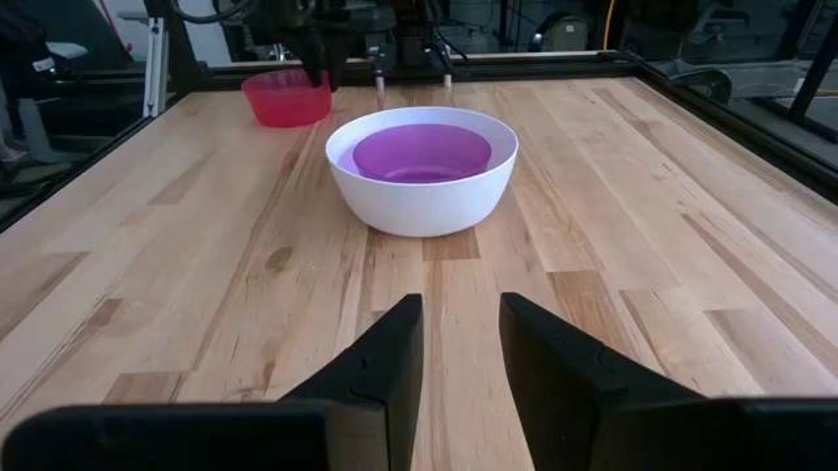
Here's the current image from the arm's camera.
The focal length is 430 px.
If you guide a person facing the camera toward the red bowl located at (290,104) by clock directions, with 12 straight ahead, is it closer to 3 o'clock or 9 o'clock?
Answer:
3 o'clock
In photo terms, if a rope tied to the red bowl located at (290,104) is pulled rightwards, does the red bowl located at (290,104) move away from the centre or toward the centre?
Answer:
Toward the centre
